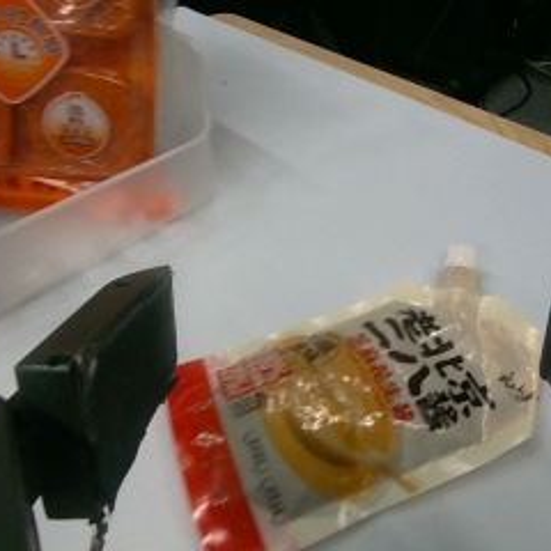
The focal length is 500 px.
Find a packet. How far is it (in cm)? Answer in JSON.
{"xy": [338, 416], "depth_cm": 19.4}
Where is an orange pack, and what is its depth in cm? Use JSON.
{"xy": [17, 76], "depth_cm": 27.2}
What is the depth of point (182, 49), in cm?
27.9
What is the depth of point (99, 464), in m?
0.068
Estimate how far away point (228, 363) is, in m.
0.224
